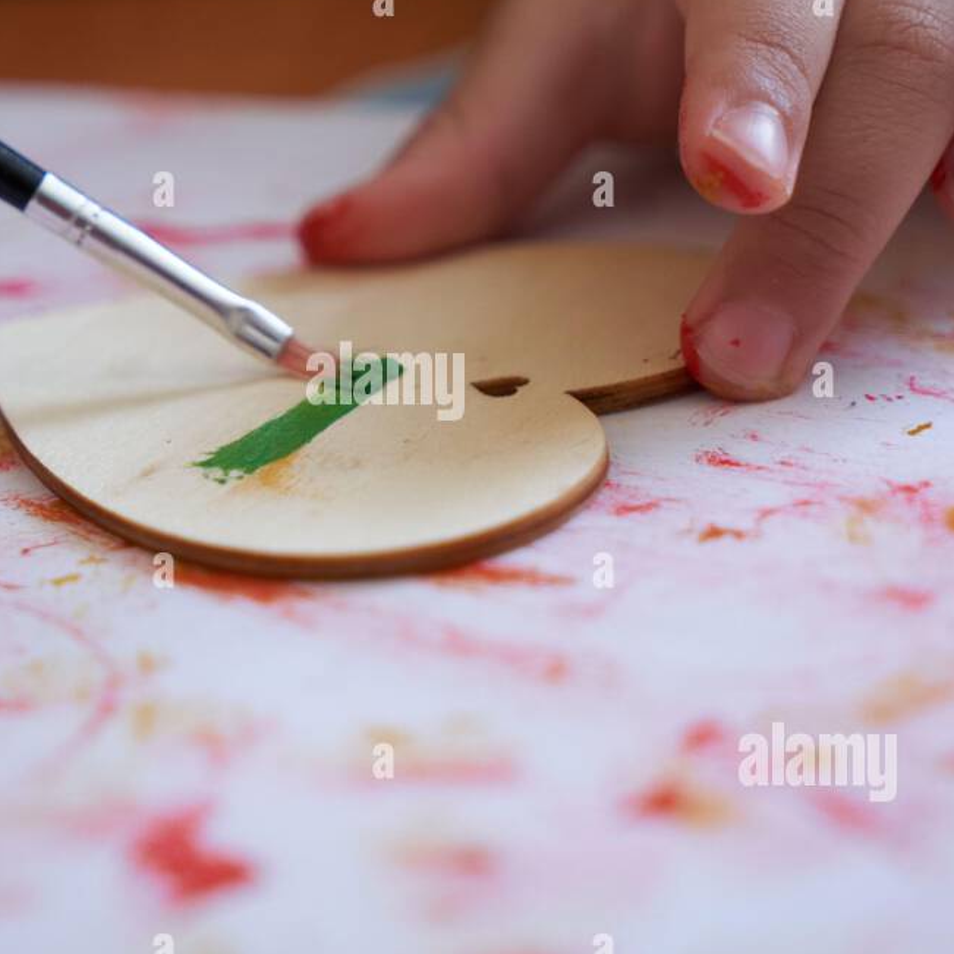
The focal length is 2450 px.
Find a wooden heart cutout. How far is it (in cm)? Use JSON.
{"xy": [364, 459], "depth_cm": 21.3}
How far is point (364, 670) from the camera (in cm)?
19.3
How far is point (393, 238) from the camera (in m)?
0.259
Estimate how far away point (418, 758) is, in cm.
18.5
